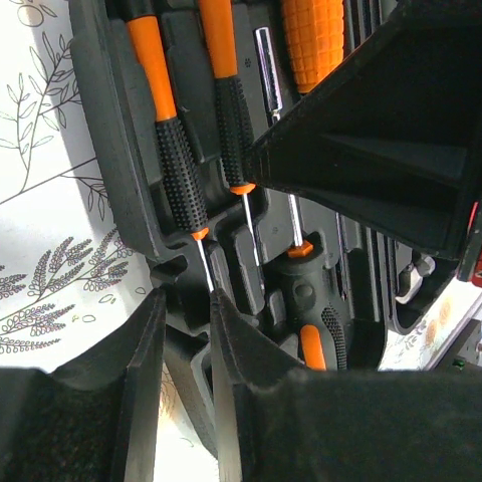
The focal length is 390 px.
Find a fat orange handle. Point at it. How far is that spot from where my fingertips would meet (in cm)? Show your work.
Where the fingertips would meet: pixel (186, 295), depth ≈ 14.9 cm
Fat orange handle: pixel (312, 22), depth ≈ 16.7 cm
Ahead = object depth - fingertip depth = 16.7 - 14.9 = 1.8 cm
Right of the fingertips ≈ 5.4 cm
Down from the fingertips ≈ -11.5 cm
Straight-line distance = √(ahead² + right² + down²) = √(1.8² + 5.4² + (-11.5)²) = 12.8 cm
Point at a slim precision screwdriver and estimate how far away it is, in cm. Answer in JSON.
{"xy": [181, 183], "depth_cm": 13.9}
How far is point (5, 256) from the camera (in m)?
0.129
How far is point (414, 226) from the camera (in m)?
0.109
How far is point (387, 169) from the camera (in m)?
0.111
